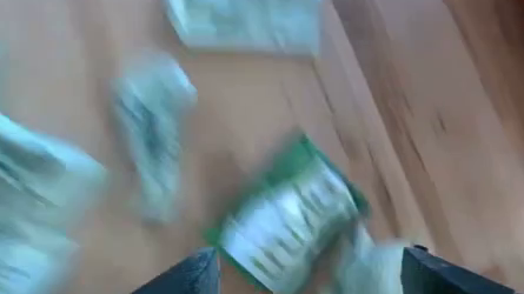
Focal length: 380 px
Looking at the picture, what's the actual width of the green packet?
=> The green packet measures 4.7 centimetres across.
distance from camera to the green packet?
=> The z-distance from the camera to the green packet is 12.6 centimetres.
